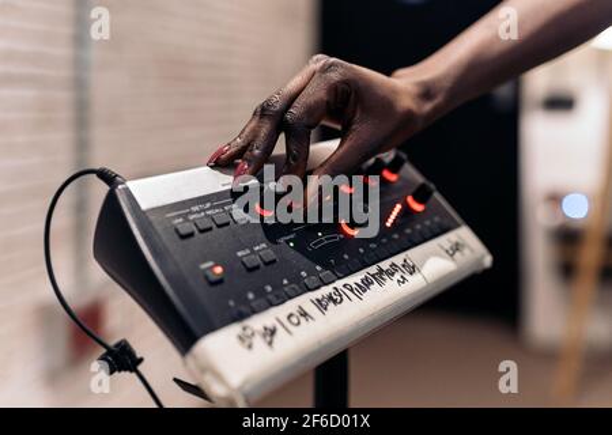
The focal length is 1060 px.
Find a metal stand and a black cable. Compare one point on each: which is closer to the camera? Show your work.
Metal stand: at (332, 382), depth ≈ 82.0 cm
Black cable: at (121, 347), depth ≈ 72.3 cm
Compare the depths: 72.3 < 82.0
Closer to the camera: black cable
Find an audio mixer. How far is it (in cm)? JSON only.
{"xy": [276, 272], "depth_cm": 68.3}
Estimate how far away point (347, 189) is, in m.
0.77
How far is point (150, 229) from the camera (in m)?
0.65
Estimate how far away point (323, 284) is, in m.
0.70
